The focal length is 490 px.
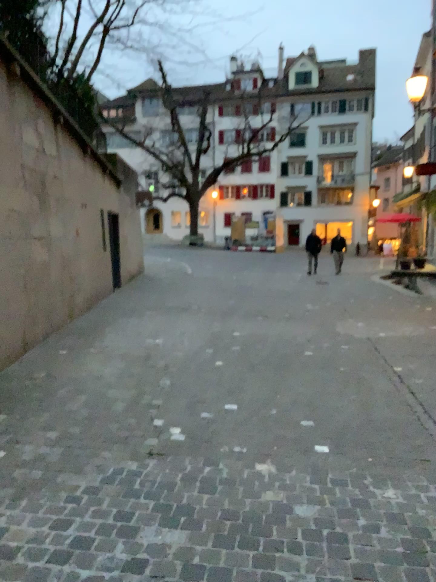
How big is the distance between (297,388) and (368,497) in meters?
1.74

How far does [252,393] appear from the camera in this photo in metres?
4.11

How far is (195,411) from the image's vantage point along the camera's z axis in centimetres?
366

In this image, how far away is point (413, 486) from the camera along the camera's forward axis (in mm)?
2662

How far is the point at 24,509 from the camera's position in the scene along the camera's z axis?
2344 millimetres

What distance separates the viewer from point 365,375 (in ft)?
15.3

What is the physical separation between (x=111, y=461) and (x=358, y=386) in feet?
7.95

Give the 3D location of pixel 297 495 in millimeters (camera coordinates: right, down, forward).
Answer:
(419, 1099, 2533)

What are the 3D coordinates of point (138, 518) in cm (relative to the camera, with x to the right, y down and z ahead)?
(-37, 111, 230)

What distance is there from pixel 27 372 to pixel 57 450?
1.69m

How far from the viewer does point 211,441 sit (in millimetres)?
3162

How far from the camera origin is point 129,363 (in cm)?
481

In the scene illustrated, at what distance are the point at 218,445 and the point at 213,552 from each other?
1.02 m

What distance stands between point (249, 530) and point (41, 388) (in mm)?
2432

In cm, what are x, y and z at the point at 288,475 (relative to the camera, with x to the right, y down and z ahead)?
(40, 107, 274)

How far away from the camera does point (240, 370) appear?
4727 mm

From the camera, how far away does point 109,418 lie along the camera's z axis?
3.46 meters
